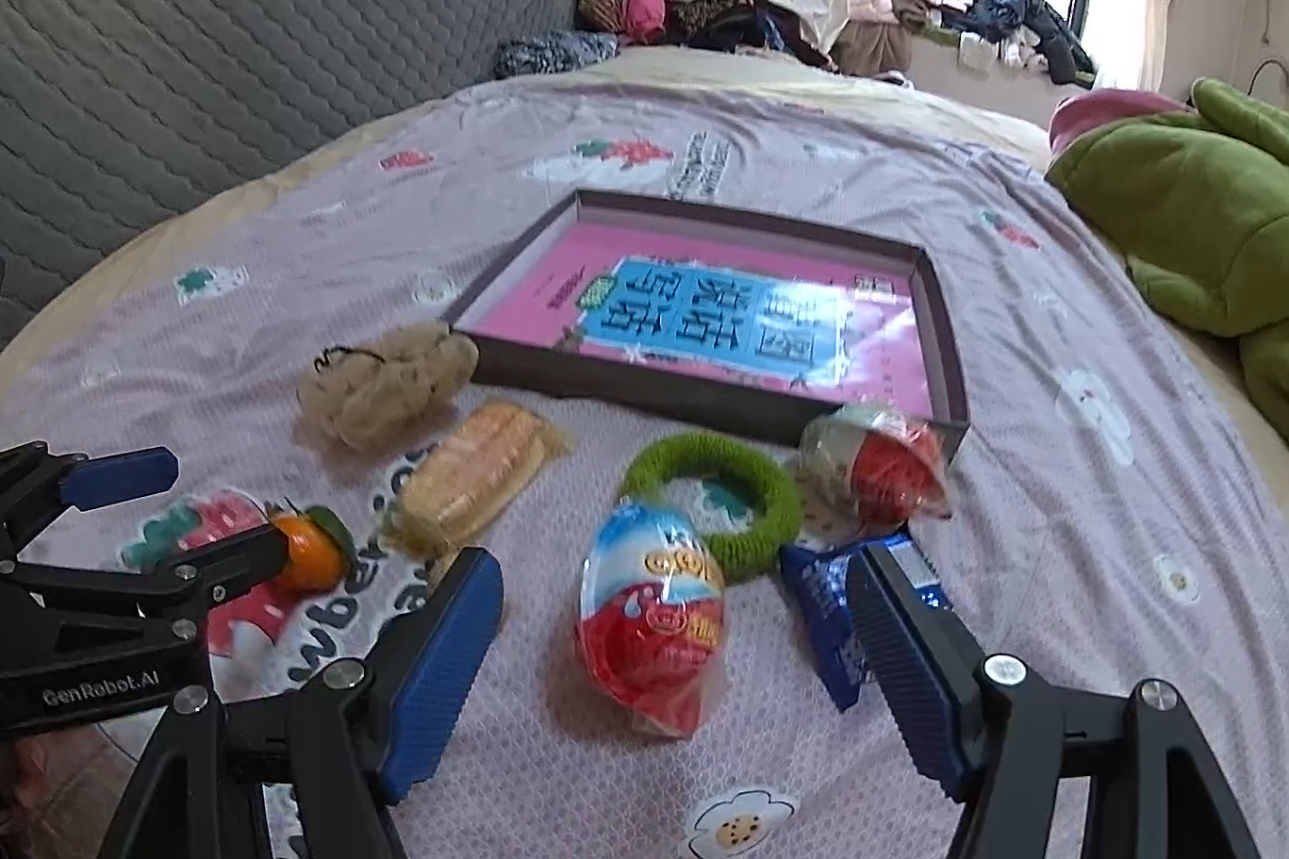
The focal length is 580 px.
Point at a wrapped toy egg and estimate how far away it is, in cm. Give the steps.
Location: (650, 619)
Edges: (578, 611), (724, 627)
Apparent span = sqrt((724 - 578)**2 + (627 - 611)**2) = 147 px
Physical span ~ 4.3 cm
Distance = focal length * physical span / apparent span = 580 * 4.3 / 147 = 17.0 cm
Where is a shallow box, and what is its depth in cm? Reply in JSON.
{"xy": [711, 403], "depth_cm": 29.4}
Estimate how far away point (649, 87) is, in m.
0.86
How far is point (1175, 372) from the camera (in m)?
0.36
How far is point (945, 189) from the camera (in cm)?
62.0
